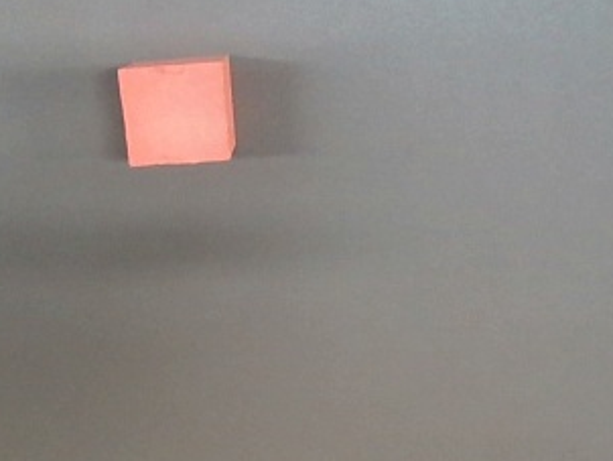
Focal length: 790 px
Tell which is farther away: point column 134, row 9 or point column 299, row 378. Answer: point column 299, row 378
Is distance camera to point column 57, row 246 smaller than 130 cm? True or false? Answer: true
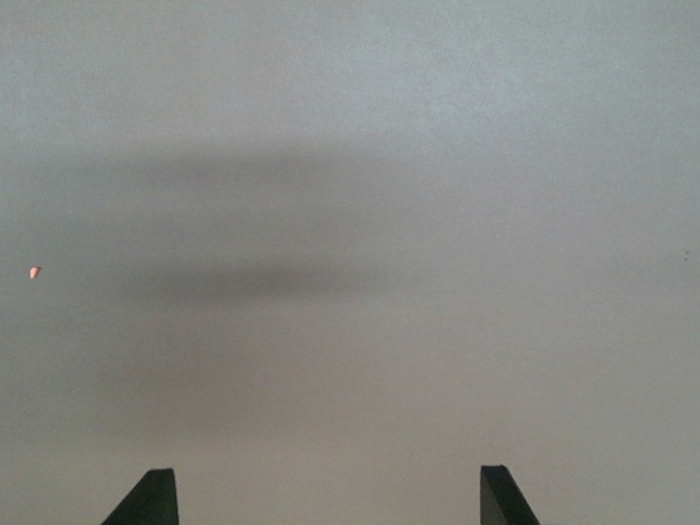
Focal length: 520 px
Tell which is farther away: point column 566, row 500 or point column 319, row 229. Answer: point column 566, row 500
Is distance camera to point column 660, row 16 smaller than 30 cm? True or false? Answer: false
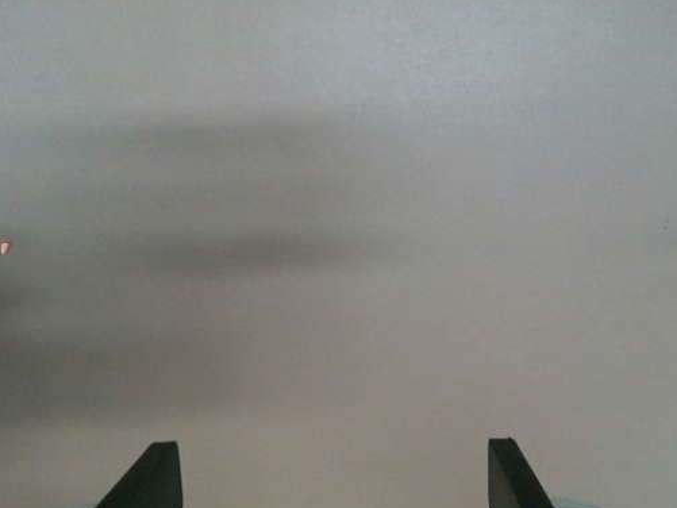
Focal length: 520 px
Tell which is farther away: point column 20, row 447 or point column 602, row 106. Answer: point column 20, row 447
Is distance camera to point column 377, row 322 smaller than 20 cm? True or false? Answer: false
